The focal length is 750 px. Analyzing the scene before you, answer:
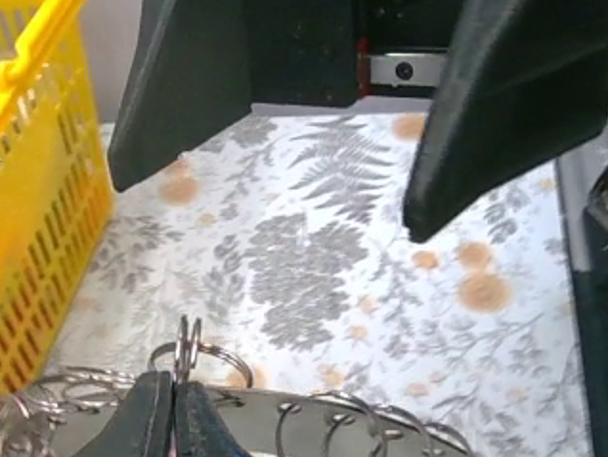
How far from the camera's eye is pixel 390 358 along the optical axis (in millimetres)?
588

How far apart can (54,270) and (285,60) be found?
0.406m

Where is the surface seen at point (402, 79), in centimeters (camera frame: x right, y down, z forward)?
(3.1, -4.7, 25.5)

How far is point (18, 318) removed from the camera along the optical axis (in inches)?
21.54

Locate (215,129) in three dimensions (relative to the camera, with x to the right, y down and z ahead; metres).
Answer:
(-0.029, -0.032, 0.249)

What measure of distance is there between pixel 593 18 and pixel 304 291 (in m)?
0.456

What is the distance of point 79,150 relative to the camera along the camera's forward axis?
628 millimetres

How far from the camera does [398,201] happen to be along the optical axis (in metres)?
0.707

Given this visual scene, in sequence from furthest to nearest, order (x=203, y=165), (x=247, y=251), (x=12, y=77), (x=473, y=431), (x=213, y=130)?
1. (x=203, y=165)
2. (x=247, y=251)
3. (x=473, y=431)
4. (x=12, y=77)
5. (x=213, y=130)

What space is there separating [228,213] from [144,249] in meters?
0.087

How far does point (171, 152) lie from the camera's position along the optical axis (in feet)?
0.753

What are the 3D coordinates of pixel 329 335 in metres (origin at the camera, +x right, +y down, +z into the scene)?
(0.020, 0.086, 0.608)

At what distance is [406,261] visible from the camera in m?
0.657

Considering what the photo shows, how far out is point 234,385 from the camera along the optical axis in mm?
577

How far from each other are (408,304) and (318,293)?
2.90 inches

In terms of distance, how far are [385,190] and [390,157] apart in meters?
0.046

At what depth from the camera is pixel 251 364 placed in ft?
1.951

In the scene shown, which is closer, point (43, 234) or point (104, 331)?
point (43, 234)

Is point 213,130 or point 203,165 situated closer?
point 213,130

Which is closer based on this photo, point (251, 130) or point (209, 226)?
point (209, 226)

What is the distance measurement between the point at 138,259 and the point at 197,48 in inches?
18.73

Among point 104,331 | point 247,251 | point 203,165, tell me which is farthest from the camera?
point 203,165

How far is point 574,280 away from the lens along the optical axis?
0.627 metres
